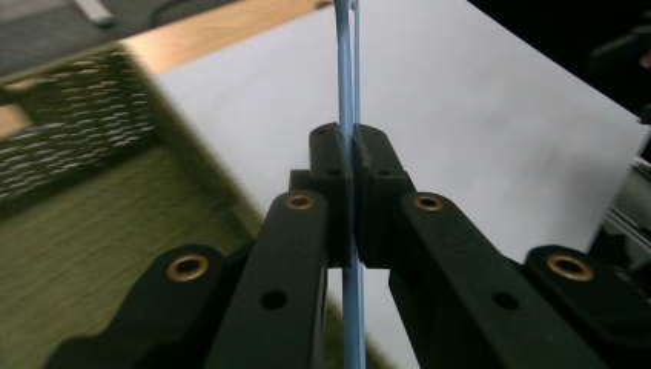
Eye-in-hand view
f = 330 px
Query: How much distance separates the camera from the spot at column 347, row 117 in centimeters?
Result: 12.1 cm
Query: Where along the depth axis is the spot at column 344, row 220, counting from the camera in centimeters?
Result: 9.2 cm
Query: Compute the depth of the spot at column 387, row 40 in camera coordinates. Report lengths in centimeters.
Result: 52.7 cm
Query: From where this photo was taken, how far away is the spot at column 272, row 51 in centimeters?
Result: 46.0 cm
